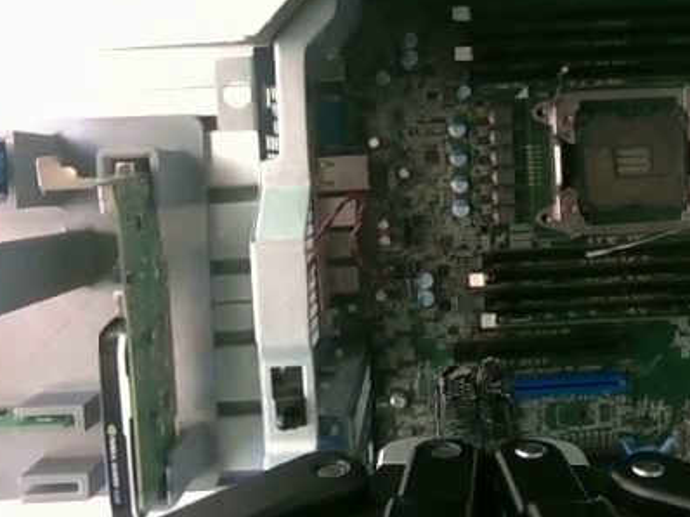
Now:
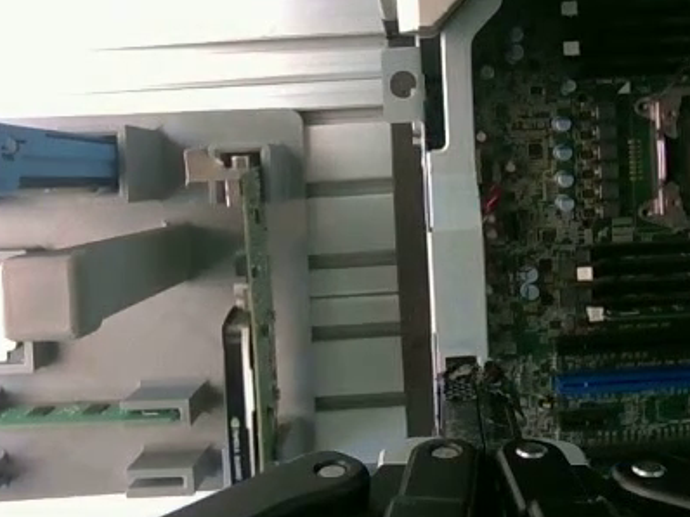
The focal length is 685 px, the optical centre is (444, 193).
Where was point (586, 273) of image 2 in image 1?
[478, 279]
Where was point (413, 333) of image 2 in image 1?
hidden
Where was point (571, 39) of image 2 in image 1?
[463, 44]
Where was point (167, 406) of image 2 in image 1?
[62, 413]
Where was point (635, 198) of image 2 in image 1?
[533, 204]
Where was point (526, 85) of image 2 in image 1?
[422, 91]
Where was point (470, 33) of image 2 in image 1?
[304, 42]
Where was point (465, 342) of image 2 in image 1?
[291, 352]
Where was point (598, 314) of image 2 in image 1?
[490, 321]
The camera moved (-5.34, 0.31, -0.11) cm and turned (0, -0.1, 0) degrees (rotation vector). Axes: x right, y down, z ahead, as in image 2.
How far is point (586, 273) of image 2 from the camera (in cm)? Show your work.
In image 1: (478, 279)
Lens distortion: small
Corrected for the turn = (478, 279) rotated by (0, 0.1, 0) degrees = (479, 279)
Shift in x = 479 - 586 = -107 px
Pixels from centre = 479 - 444 = 35 px
Depth = (focal length * move right - pixels from centre * move ahead) / shift = (685 * (-5.34) - 35 * (-0.11)) / (-107) = (-3657.9 - (-3.85)) / (-107) = -3654.05 / (-107) = 34.1 cm
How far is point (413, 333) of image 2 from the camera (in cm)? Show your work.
In image 1: hidden, so can't triangulate
Depth ~ 36.4 cm
